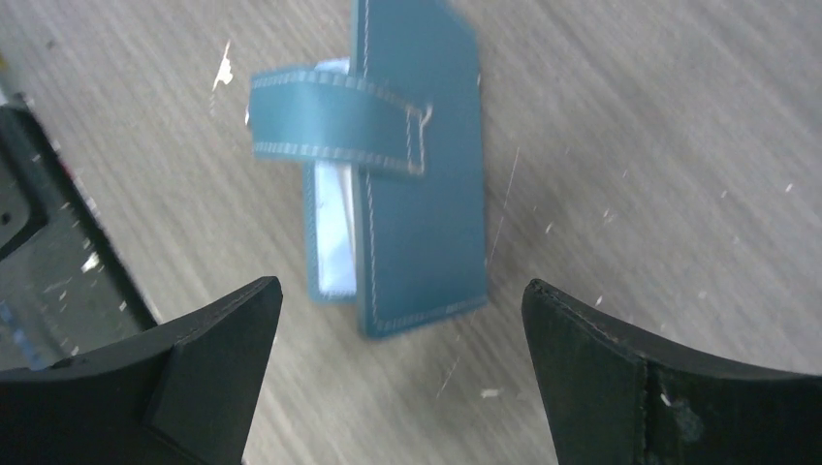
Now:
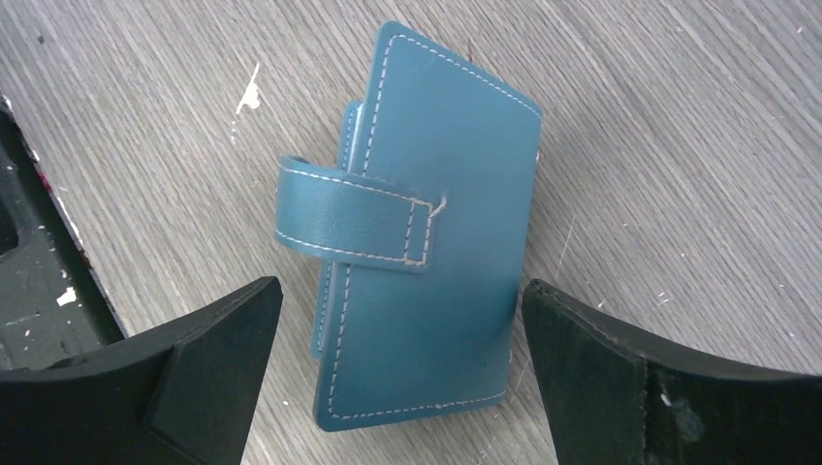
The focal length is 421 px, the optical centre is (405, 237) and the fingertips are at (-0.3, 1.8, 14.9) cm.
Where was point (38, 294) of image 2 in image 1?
[67, 262]
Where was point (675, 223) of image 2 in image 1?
[614, 144]
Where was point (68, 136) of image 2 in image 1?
[79, 125]
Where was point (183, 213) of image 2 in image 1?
[177, 181]
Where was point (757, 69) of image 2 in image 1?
out of view
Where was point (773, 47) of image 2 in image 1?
out of view
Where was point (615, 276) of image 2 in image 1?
[560, 200]
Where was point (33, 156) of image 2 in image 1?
[54, 147]
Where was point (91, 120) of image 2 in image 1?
[96, 109]
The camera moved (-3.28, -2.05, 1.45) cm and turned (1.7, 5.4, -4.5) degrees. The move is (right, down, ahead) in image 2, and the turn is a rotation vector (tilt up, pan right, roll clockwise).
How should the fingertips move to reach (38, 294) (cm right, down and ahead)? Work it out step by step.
Same point in image 1: (67, 262)
Lens distortion: small
Without the rotation = (67, 262) rotated by (-1.7, -5.4, 4.5) degrees = (-6, 247)
Disparity in y = 247 - 294 = -47 px
Pixels from centre = 247 - 237 = 10 px
Depth = (focal length · move down - pixels from centre · move ahead) / disparity = (421 · (-2.05) - 10 · 1.45) / (-47) = (-863.05 - 14.5) / (-47) = -877.55 / (-47) = 18.7 cm
Right of the camera ≈ -16.6 cm
Down from the camera ≈ 2.5 cm
Offset = (right, down, depth) - fingertips = (-16.6, 2.5, 18.7) - (-0.3, 1.8, 14.9) = (-16.3, 0.7, 3.8) cm
Is that point where the fingertips would close? no
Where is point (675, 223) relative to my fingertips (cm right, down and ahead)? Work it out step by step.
Same point in image 1: (614, 144)
Lens distortion: small
Without the rotation = (614, 144) rotated by (-1.7, -5.4, 4.5) degrees = (571, 175)
Disparity in x = 571 - 675 = -104 px
Pixels from centre = 571 - 405 = 166 px
Depth = (focal length · move right - pixels from centre · move ahead) / disparity = (421 · (-3.28) - 166 · 1.45) / (-104) = (-1380.88 - 240.7) / (-104) = -1621.58 / (-104) = 15.6 cm
Right of the camera = (x - centre x) · depth / focal length = (675 - 405) · 15.6 / 421 = 10.0 cm
Down from the camera = (y - centre y) · depth / focal length = (223 - 237) · 15.6 / 421 = -0.5 cm
Offset = (right, down, depth) - fingertips = (10.0, -0.5, 15.6) - (-0.3, 1.8, 14.9) = (10.3, -2.3, 0.7) cm
Is that point where the fingertips would close? no
